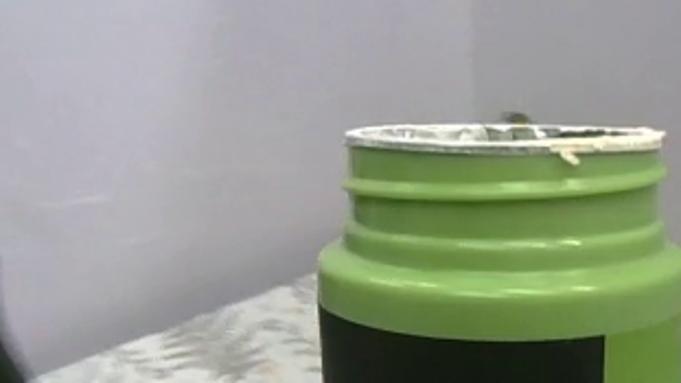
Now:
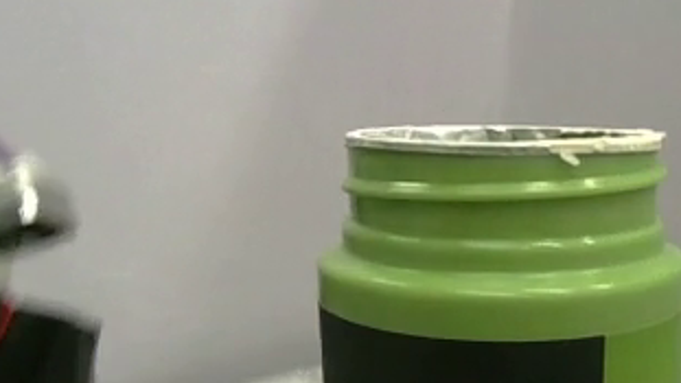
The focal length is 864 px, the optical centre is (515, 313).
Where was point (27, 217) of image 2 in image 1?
moved
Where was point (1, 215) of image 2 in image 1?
moved
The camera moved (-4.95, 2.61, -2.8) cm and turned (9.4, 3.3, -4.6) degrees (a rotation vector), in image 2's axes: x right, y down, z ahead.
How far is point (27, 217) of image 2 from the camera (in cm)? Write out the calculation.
In image 1: it moved, so can't triangulate
Estimated depth ≈ 39.8 cm
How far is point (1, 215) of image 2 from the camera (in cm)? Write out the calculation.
In image 1: it moved, so can't triangulate
Estimated depth ≈ 39.6 cm
